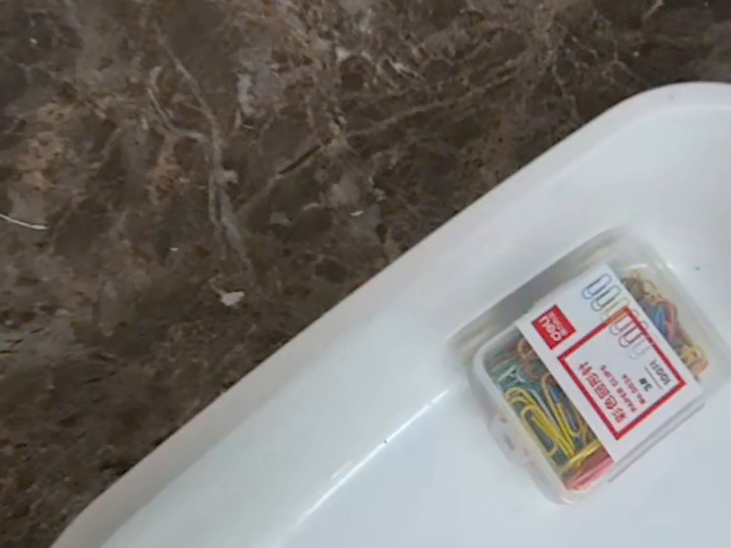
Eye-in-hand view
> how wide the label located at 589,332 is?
approximately 3.4 cm
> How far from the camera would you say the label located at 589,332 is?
approximately 22.9 cm
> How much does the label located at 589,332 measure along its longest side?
approximately 4.9 cm
